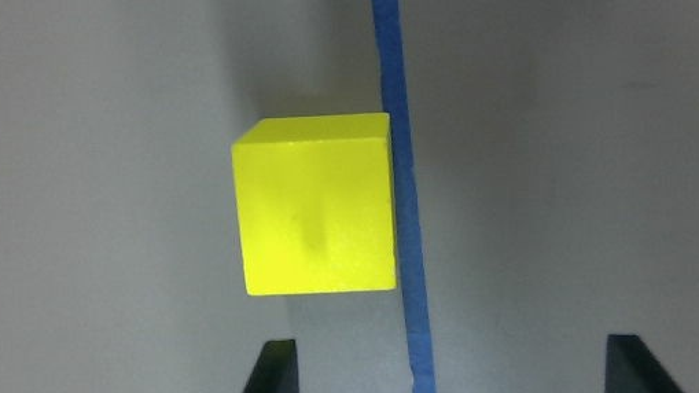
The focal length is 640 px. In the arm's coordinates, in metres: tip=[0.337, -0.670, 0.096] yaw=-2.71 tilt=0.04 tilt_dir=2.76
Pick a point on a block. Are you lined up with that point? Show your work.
Block: pixel (312, 173)
Going straight down, the gripper lands at: (426, 242)
Error right in the image ≈ -0.038 m
Error up in the image ≈ 0.040 m
Image right, in the arm's axes = (cos(yaw), sin(yaw)) = (cos(-2.71), sin(-2.71)) = (-0.908, -0.418)
Image up, in the arm's axes = (-sin(yaw), cos(yaw)) = (0.418, -0.908)
Move = error right × image right + error up × image up = -0.038 × (-0.908, -0.418) + 0.040 × (0.418, -0.908) = (0.051, -0.020) m
Goal = tip + move = (0.337, -0.670) + (0.051, -0.020) = (0.388, -0.690) m
Distance to move = √(0.051² + (-0.020)²) = 0.055 m
Lined up (within 0.02 m)? 0.055 ≥ 0.02, so no
